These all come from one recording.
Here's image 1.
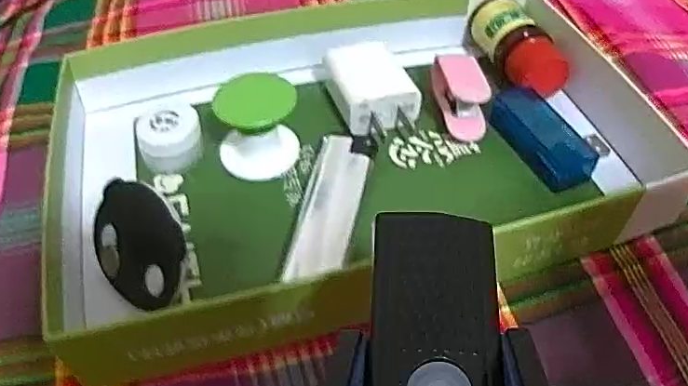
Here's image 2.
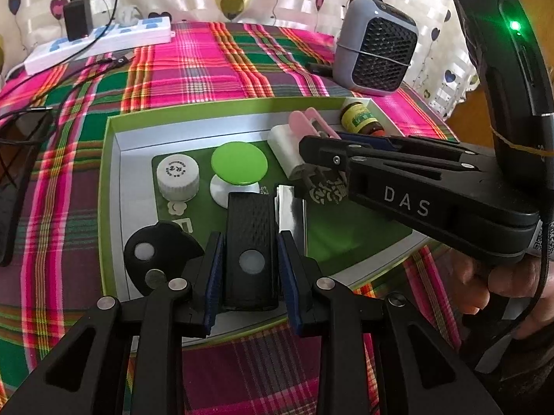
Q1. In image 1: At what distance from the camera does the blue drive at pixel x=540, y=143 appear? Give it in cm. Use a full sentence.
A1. The camera is separated from the blue drive at pixel x=540, y=143 by 23.6 centimetres.

